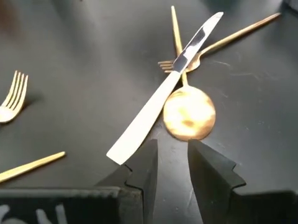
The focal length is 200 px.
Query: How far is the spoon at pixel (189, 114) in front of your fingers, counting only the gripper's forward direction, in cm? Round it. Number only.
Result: 9
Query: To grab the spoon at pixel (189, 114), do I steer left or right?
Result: right
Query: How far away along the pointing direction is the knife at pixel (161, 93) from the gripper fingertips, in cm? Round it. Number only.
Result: 10
